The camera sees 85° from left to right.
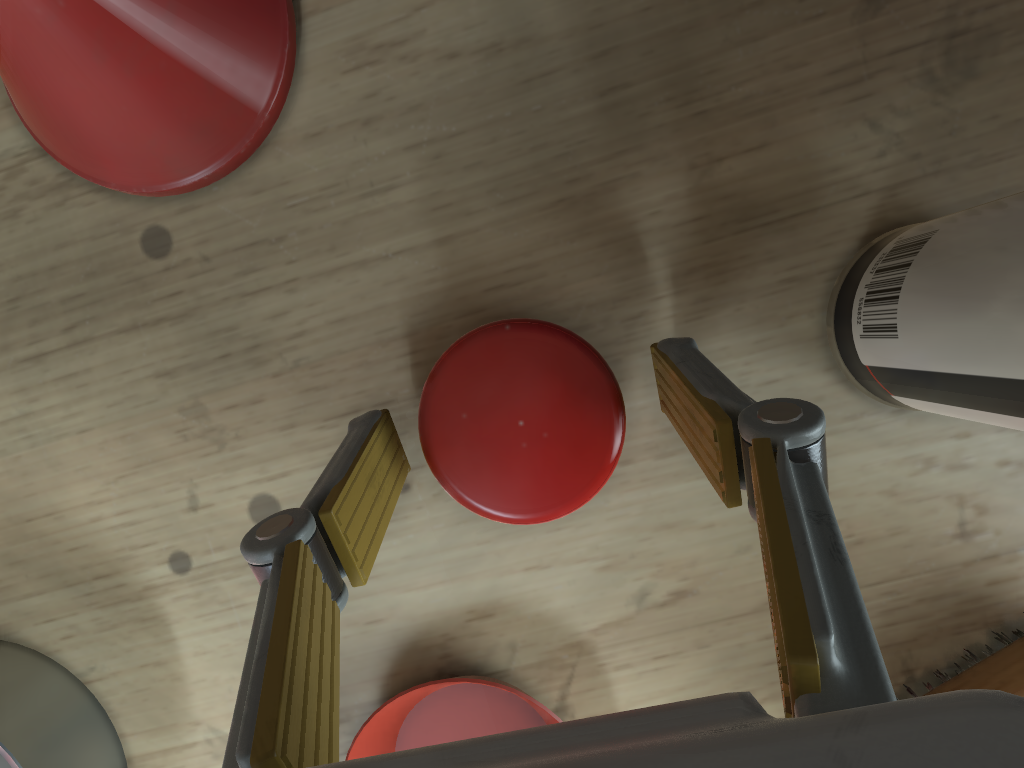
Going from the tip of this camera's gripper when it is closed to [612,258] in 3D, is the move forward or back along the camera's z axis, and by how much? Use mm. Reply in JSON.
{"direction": "forward", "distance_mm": 33}

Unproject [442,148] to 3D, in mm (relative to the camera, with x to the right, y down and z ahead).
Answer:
(-26, -87, 206)

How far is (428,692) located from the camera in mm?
218

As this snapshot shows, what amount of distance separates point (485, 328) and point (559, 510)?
0.194 ft

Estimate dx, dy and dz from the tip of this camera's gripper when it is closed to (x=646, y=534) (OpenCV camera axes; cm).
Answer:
(4.7, 4.3, 4.0)

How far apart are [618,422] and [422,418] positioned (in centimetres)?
5.9

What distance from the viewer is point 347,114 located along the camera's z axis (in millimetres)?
208

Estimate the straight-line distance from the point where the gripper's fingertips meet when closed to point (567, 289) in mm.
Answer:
62

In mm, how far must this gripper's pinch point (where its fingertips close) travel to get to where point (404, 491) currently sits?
71

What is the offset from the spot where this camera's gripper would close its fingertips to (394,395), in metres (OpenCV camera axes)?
(-0.050, -0.010, 0.043)

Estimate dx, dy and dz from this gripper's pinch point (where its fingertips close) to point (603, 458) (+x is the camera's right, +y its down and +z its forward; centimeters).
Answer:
(2.3, 0.8, -0.7)

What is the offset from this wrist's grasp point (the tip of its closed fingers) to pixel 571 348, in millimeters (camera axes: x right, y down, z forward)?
(13, -24, -9)

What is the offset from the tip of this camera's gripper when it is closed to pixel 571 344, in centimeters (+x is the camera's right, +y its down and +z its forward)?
(1.3, -2.6, -0.9)

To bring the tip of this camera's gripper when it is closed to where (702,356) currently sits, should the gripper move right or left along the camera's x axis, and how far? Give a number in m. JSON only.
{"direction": "right", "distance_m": 0.050}

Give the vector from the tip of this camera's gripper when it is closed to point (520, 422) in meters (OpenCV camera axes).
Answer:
(-0.002, -0.002, -0.006)

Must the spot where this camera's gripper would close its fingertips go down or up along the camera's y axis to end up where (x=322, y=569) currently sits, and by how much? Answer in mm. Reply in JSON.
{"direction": "down", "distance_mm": 30}

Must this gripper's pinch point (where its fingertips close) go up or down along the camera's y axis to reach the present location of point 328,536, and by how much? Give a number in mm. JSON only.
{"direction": "down", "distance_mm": 23}

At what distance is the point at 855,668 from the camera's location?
71 mm

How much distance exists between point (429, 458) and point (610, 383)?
0.195 ft

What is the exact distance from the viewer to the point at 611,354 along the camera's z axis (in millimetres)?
207
